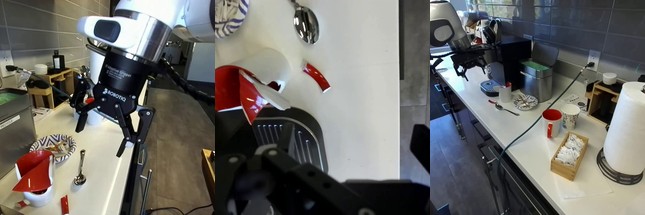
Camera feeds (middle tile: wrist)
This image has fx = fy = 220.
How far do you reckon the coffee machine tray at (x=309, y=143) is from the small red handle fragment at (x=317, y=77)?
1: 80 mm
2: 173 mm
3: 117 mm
3
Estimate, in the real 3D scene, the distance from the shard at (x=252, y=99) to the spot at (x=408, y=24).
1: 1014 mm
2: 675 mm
1
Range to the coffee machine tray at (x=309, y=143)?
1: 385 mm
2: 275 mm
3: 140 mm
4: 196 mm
1
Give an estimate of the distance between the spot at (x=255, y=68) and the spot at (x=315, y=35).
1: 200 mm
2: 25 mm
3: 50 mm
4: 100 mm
4
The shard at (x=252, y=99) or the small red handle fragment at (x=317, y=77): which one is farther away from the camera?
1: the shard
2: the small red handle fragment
2
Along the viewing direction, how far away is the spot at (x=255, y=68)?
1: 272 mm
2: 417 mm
1
